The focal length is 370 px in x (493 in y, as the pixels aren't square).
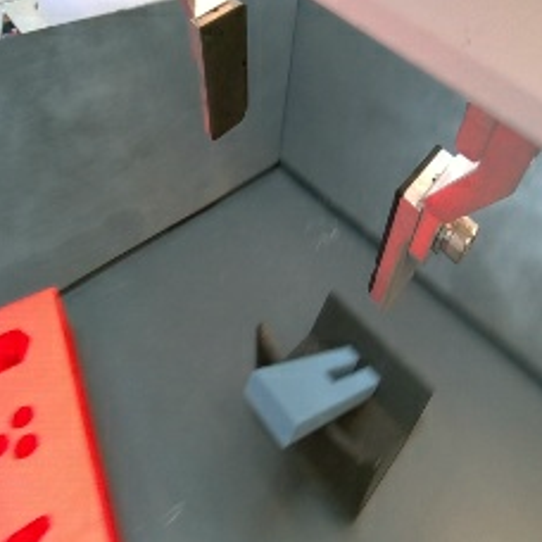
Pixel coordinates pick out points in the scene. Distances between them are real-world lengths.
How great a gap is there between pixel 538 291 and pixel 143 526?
0.412m

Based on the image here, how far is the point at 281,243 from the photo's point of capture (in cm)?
47.9

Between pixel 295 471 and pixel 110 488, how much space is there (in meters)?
0.152

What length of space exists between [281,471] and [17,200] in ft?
1.109

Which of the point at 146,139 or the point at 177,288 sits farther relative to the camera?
the point at 146,139

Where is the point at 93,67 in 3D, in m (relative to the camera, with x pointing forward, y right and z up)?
(0.433, -0.208, 0.179)

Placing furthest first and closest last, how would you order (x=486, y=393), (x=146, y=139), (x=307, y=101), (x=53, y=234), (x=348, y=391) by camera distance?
(x=307, y=101), (x=146, y=139), (x=53, y=234), (x=486, y=393), (x=348, y=391)

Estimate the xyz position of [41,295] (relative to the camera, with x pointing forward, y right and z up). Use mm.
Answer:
(344, -213, -17)

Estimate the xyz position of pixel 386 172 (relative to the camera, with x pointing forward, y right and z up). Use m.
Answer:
(0.483, 0.151, 0.097)

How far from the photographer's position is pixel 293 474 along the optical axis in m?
0.316

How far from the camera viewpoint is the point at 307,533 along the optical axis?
0.954 ft

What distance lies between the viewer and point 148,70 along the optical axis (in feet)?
1.528

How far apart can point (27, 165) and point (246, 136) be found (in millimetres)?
273

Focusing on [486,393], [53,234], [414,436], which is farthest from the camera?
[53,234]

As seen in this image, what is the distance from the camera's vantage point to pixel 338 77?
0.539m

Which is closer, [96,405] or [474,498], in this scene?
[474,498]

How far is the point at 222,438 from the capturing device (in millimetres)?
331

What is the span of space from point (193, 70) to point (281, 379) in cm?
37.2

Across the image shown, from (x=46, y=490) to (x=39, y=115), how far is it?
300 mm

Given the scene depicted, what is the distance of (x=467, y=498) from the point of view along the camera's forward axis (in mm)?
311

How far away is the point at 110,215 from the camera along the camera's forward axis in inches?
17.17

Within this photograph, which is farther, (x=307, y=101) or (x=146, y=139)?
(x=307, y=101)

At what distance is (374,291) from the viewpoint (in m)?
0.129
